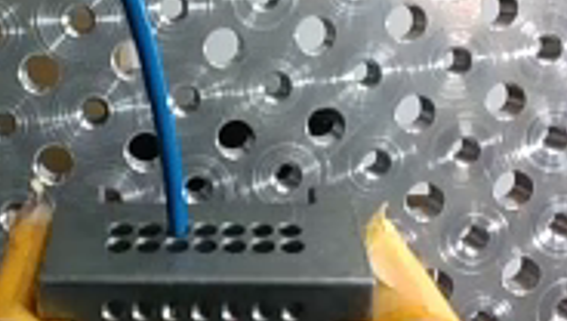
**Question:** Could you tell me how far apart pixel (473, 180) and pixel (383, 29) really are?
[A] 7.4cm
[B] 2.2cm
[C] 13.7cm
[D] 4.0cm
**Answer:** [D]

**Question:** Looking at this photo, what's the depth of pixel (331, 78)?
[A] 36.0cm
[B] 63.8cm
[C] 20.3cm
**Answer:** [C]

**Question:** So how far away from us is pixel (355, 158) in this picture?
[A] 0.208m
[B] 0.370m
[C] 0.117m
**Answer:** [A]

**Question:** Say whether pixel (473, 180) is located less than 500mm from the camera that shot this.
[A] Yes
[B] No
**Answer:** [A]

